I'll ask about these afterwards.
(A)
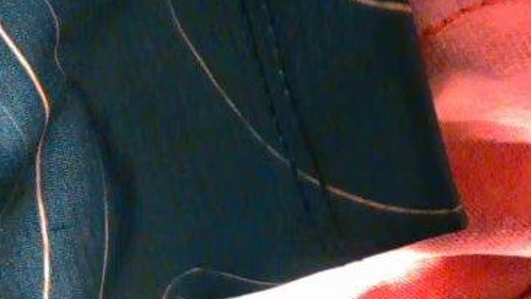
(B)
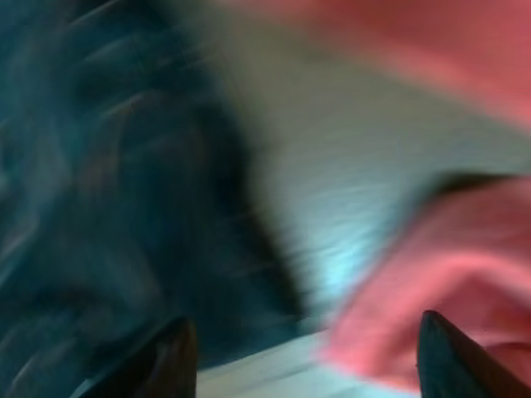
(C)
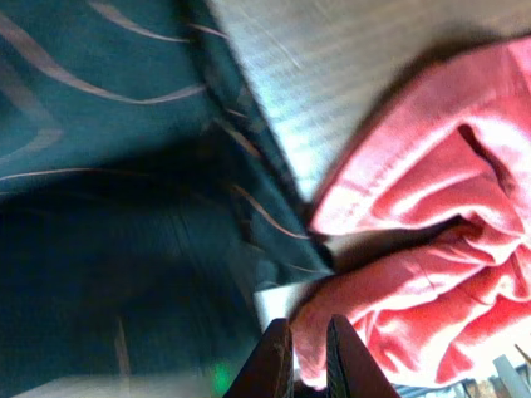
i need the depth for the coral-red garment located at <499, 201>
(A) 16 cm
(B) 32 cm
(A)

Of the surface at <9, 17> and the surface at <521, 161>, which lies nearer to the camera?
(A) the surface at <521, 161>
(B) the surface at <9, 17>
(B)

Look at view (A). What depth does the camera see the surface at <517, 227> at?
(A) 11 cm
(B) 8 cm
(B)

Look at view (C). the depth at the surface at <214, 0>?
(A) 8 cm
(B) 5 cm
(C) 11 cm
(C)

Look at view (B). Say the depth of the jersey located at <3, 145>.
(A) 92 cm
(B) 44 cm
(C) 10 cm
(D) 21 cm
(D)

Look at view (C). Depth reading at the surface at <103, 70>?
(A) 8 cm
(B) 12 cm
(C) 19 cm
(B)

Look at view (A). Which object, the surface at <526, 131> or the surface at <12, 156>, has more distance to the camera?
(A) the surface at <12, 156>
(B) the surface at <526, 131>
(A)

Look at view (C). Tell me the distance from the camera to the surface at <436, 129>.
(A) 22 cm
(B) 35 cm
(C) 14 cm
(C)

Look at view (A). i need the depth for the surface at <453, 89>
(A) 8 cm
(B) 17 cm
(A)

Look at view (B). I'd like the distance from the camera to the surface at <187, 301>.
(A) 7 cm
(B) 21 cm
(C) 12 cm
(B)

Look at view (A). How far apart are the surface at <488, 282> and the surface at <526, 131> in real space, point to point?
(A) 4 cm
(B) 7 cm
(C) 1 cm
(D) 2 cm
(A)

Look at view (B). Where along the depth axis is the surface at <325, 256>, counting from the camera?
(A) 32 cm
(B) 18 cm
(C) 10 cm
(B)

